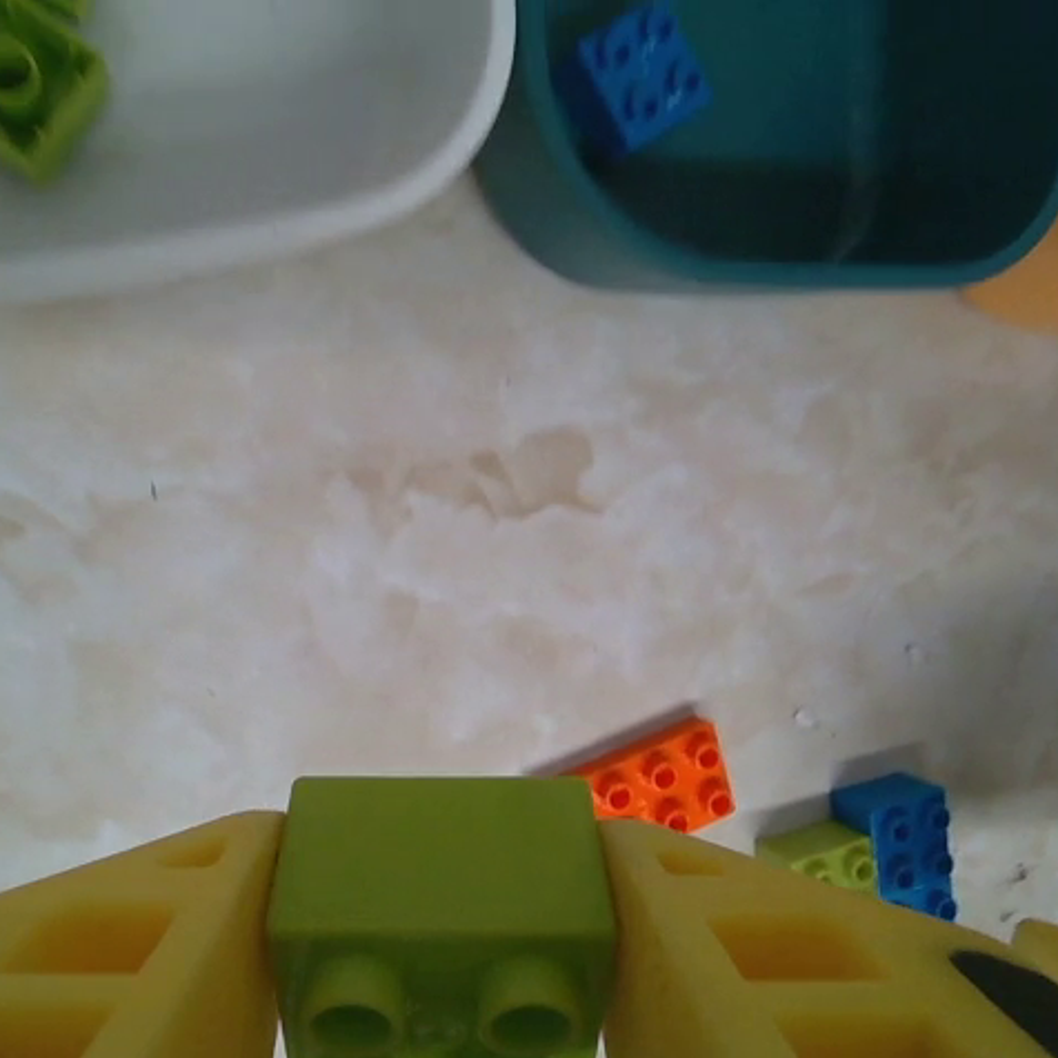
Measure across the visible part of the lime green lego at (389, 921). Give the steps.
Actual size ≈ 3.1 cm
Opposite edges: (267, 921), (614, 921)
Size in the image = 614 - 267 = 347 px
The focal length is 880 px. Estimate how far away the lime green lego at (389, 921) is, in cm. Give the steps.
Depth = focal length * actual size / size in the image = 880 * 3.1 / 347 = 7.9 cm
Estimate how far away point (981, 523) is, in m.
0.315
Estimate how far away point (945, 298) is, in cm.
30.7
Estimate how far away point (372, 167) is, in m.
0.228
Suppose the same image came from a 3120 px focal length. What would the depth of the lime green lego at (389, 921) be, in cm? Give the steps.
Depth = focal length * actual size / size in the image = 3120 * 3.1 / 347 = 27.9 cm
